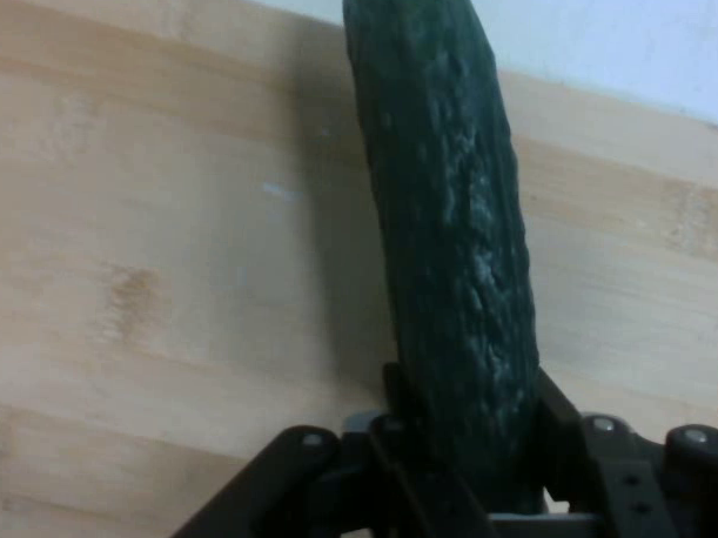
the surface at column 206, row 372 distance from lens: 22 cm.
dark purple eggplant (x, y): Can't see any dark purple eggplant.
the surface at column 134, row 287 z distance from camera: 22 cm.
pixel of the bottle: Bottle not visible.
